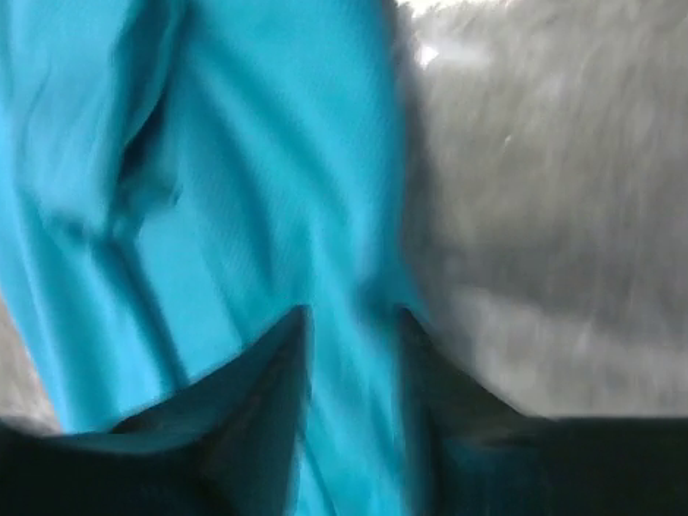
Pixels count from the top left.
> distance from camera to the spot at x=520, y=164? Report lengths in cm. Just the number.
13.3
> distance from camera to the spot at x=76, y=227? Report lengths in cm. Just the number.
21.1
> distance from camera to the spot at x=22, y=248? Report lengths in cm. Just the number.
23.9
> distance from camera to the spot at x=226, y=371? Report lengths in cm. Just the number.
10.1
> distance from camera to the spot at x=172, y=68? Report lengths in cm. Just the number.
16.1
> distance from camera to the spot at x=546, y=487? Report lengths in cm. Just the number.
3.1
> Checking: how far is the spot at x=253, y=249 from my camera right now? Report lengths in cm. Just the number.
17.3
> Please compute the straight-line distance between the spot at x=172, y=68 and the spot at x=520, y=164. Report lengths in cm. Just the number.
9.8
